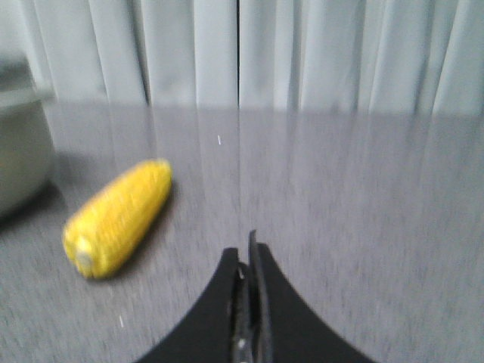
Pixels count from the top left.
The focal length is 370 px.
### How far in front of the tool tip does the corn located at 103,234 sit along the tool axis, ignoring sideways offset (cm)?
15.8

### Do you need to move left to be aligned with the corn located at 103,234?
Yes

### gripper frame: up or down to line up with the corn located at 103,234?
down

